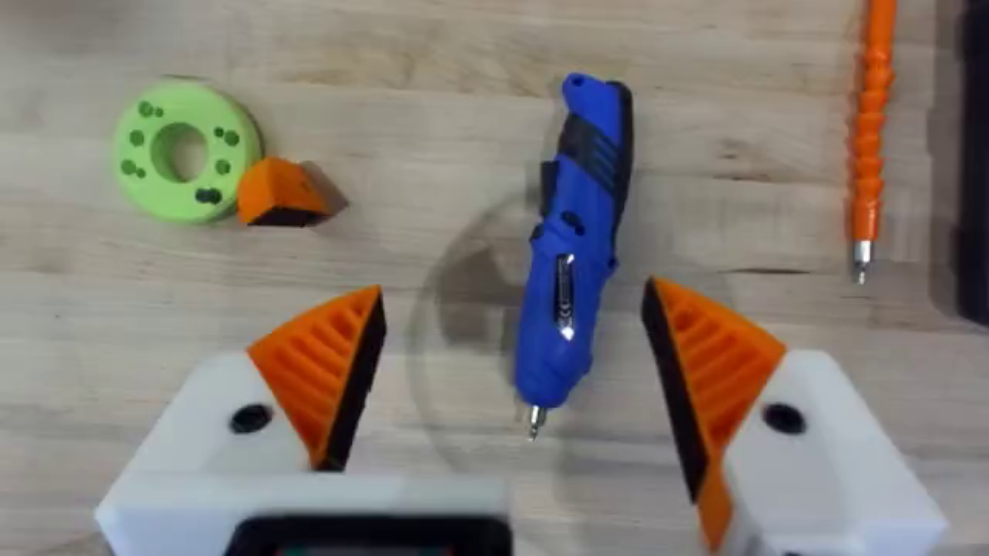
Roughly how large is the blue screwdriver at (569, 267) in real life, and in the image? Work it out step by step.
Real span ≈ 20.5 cm
Edge pixels: (545, 413), (601, 81)
Span in the image = √((601 - 545)² + (413 - 81)²) = 337 px
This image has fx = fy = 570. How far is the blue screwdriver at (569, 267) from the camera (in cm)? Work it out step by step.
Depth = focal length · real span / span in the image = 570 · 20.5 / 337 = 34.7 cm
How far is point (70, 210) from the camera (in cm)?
38.0
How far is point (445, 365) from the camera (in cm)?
38.5
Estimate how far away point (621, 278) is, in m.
0.380
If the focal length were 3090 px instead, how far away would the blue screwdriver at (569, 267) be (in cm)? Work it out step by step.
Depth = focal length · real span / span in the image = 3090 · 20.5 / 337 = 188.0 cm
